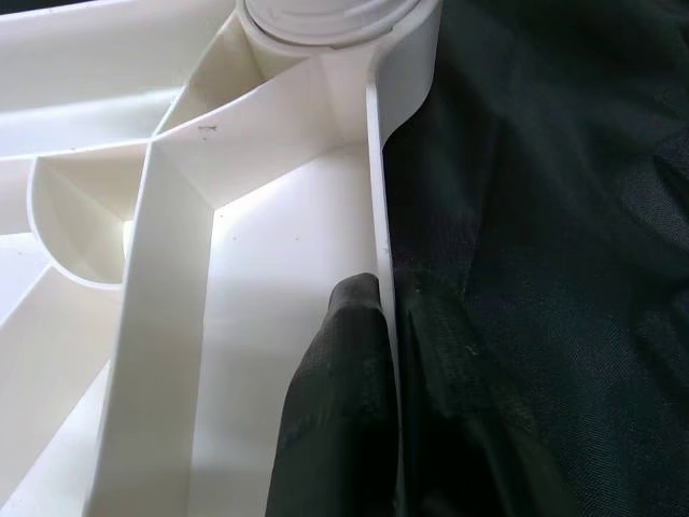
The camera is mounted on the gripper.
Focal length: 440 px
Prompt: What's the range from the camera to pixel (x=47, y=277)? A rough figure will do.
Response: 120 millimeters.

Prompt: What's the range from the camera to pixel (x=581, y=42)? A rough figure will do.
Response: 136 millimeters.

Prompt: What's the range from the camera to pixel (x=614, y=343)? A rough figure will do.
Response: 102 millimeters.

